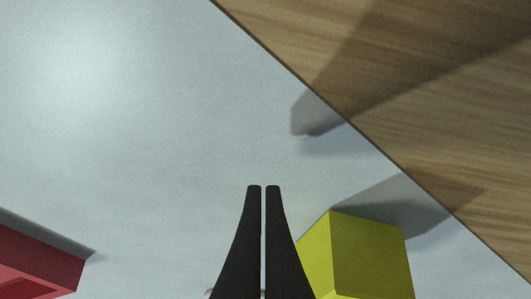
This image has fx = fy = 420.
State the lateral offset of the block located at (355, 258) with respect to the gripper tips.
Right: 3.4 centimetres
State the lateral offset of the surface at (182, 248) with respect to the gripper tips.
Left: 3.9 centimetres
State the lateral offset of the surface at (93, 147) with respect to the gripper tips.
Left: 5.6 centimetres
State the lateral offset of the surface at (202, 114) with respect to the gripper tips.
Left: 1.8 centimetres
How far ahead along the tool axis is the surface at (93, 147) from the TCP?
Approximately 1.8 centimetres
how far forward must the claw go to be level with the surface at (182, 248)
Approximately 2.2 centimetres
